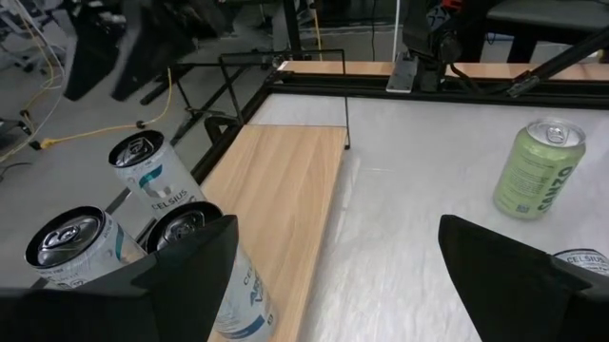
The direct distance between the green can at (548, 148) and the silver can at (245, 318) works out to 35.1 centimetres.
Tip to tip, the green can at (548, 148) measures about 12.8 centimetres.
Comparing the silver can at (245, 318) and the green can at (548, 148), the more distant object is the green can.
